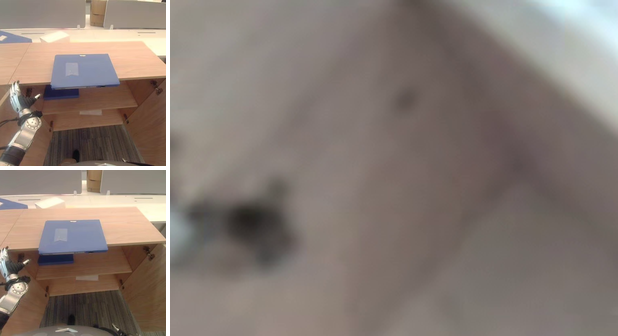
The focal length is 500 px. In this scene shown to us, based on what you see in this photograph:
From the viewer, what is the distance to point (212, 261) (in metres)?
0.186

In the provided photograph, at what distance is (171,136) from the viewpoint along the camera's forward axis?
156 millimetres

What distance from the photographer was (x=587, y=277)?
0.382 metres

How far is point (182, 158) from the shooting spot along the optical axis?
162 millimetres

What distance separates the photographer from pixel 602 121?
5.71 inches

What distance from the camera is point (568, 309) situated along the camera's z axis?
38.2cm

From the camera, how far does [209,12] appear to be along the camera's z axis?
144mm

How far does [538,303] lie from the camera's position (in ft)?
1.287

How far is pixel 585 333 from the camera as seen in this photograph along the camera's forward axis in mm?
374
